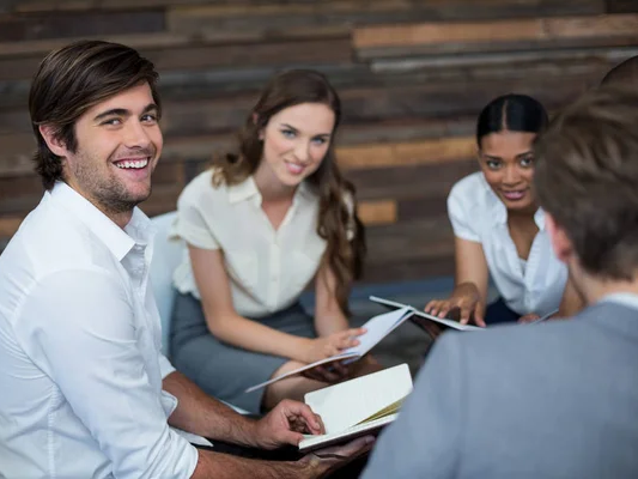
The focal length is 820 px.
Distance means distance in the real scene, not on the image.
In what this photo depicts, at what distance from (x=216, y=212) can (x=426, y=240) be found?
1954mm

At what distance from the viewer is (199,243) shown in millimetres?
2453

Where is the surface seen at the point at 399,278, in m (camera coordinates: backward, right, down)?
(-4.28, 0.42, 0.20)

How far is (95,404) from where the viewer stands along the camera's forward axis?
1446 mm

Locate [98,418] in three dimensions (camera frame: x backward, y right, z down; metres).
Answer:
(-1.46, -0.39, 0.32)

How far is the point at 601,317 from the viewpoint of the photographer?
0.93 meters

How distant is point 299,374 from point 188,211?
0.60 metres

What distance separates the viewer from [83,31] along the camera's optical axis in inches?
145

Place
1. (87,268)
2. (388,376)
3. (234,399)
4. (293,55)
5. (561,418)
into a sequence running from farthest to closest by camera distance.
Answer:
(293,55)
(234,399)
(388,376)
(87,268)
(561,418)

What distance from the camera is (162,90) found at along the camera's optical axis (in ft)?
12.5

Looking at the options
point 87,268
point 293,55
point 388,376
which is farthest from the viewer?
point 293,55

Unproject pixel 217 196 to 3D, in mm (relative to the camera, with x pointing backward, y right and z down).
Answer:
(-2528, -312, -130)

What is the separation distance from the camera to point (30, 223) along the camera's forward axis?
1569 millimetres

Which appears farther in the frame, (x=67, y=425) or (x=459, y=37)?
(x=459, y=37)

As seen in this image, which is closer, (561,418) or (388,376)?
(561,418)

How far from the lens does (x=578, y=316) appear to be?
96cm

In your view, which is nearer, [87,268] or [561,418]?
[561,418]

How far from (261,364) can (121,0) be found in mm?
2076

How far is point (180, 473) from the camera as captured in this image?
1.57 metres

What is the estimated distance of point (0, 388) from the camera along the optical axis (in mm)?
1519

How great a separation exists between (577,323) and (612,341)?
0.04 m

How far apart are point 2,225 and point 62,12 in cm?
102

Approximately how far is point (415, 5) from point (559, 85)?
2.76 ft
